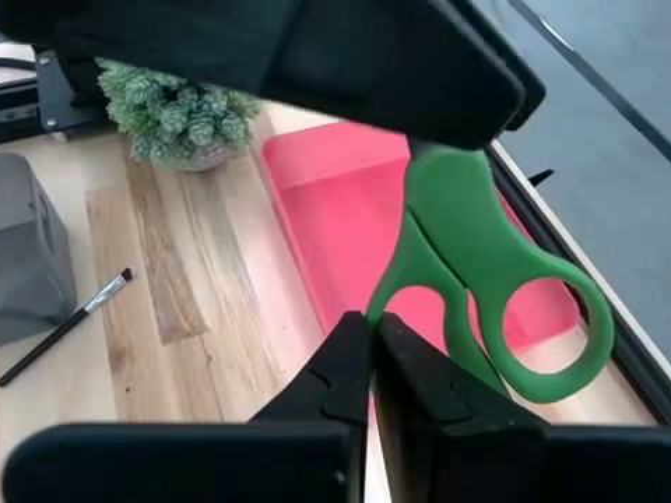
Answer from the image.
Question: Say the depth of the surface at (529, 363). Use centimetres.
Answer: About 39.1 cm.

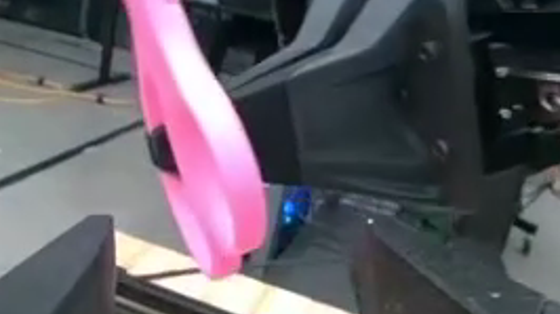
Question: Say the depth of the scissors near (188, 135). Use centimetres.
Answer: About 13.9 cm.

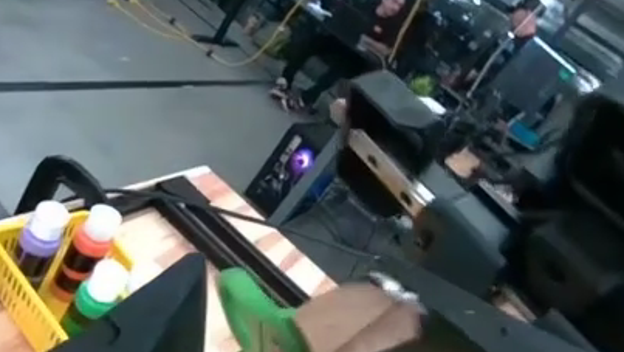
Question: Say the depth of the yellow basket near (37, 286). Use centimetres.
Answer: About 40.9 cm.

